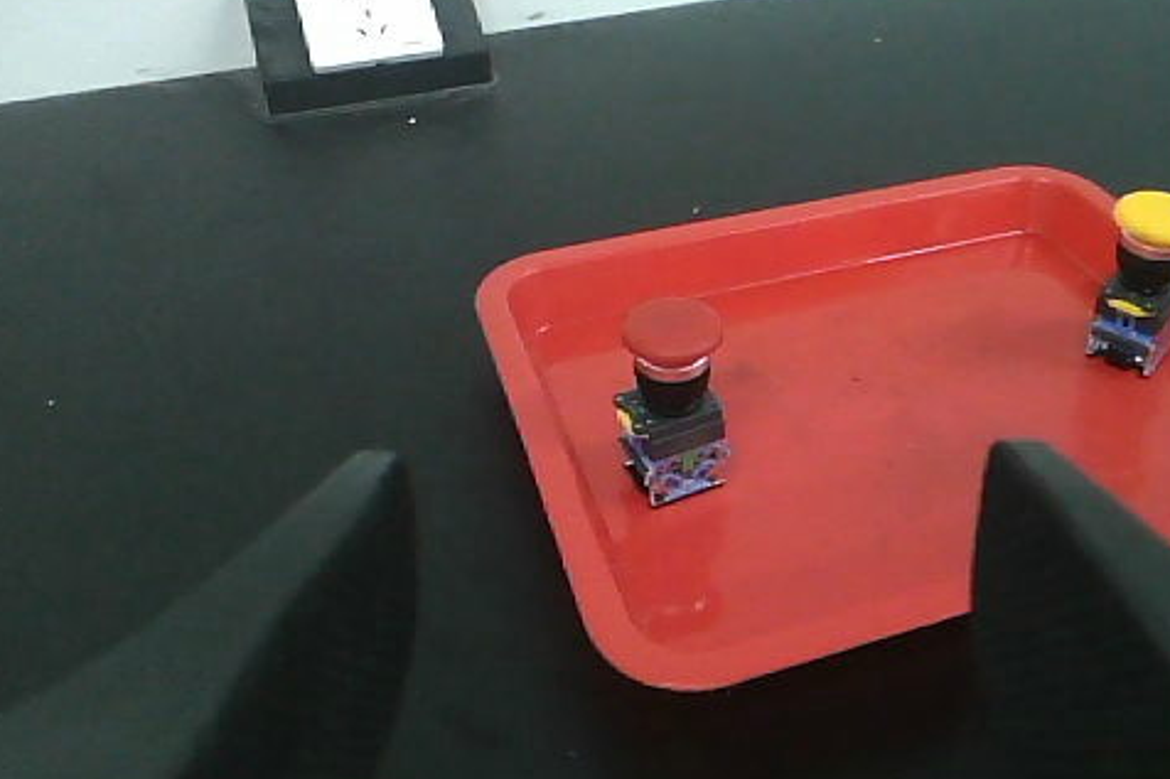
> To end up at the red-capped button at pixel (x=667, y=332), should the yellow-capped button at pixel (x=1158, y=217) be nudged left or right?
left
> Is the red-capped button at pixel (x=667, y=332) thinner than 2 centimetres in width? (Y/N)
N
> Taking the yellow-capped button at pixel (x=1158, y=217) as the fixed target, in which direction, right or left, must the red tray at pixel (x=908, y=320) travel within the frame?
right
